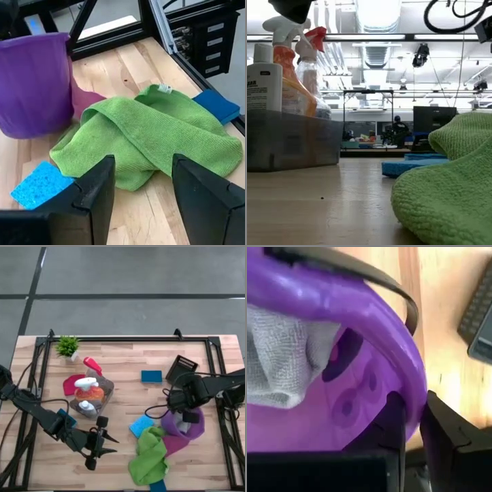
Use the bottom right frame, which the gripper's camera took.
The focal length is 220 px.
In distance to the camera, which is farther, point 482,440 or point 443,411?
point 443,411

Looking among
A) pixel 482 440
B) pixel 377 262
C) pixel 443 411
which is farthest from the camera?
pixel 377 262

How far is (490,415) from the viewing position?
29.4cm

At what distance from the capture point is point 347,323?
69mm

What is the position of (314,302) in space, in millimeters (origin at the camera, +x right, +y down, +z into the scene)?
(-15, -18, 62)

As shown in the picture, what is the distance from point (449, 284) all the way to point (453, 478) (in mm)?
200

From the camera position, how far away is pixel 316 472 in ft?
0.122

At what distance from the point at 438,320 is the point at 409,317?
35 mm

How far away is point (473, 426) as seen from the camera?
0.067m

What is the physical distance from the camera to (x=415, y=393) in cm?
8.4

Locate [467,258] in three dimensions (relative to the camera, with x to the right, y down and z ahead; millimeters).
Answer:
(95, -109, 205)

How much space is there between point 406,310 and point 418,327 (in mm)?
22

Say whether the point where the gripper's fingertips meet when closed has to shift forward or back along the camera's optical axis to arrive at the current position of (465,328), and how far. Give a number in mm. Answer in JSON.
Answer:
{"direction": "forward", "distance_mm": 103}

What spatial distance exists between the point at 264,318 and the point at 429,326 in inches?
6.98

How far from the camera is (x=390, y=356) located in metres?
0.077

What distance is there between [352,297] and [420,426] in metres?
0.061

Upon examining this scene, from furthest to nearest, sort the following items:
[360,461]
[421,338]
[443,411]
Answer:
[421,338] > [443,411] > [360,461]

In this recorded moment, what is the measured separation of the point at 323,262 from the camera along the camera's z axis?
64mm

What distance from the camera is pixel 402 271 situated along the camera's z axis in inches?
7.93

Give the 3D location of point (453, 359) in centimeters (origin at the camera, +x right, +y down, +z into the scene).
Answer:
(9.8, -1.2, 24.8)

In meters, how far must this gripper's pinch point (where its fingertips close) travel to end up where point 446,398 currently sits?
0.179

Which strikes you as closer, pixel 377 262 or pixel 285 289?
pixel 285 289

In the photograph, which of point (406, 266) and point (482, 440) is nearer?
point (482, 440)

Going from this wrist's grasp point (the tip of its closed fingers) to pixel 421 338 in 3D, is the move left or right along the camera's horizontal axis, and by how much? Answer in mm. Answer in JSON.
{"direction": "right", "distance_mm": 32}

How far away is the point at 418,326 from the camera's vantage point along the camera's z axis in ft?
0.739

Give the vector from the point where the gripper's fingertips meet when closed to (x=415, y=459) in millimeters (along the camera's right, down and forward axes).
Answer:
(36, 96, 170)
